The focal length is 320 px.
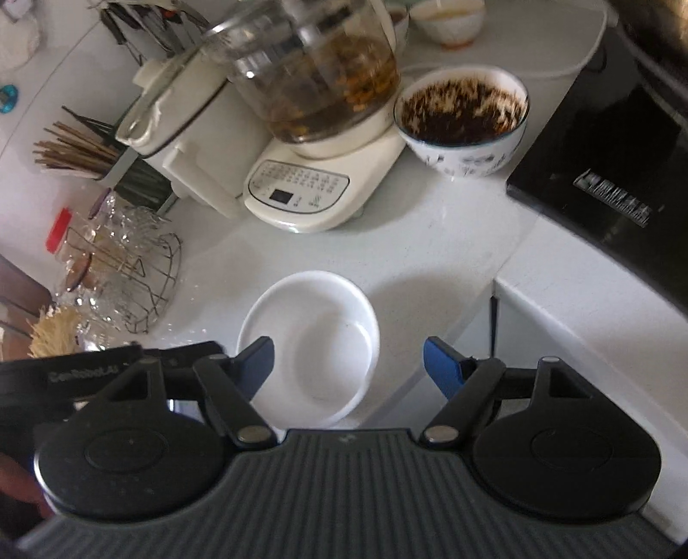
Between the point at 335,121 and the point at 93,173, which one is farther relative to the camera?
the point at 93,173

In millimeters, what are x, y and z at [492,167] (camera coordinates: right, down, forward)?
(118, -78, 231)

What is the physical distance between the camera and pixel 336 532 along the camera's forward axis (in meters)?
0.03

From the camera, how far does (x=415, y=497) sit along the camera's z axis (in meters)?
0.04

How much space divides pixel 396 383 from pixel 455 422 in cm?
17.3

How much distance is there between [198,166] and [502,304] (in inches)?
12.99

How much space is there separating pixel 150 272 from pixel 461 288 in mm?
441

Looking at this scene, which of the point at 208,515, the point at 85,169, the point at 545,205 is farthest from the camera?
the point at 85,169

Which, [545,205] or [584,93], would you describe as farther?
[584,93]

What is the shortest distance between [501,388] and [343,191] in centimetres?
23.1

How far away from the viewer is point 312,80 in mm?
233

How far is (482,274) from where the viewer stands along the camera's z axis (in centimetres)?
23.1

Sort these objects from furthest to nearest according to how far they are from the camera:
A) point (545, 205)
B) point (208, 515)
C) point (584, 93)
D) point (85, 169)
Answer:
point (85, 169), point (584, 93), point (545, 205), point (208, 515)

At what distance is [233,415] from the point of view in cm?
6.1

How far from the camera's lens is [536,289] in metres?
0.21

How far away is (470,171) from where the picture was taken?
23.8cm

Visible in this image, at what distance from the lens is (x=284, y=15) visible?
18.1cm

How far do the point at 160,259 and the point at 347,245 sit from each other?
0.32 m

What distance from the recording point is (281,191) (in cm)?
32.0

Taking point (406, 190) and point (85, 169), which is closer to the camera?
point (406, 190)

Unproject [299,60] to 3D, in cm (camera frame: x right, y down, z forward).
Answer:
(-3.9, -16.3, 21.5)

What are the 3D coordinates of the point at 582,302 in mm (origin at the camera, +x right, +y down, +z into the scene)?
(172, 29, 186)

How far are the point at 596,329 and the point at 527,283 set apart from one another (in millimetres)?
67
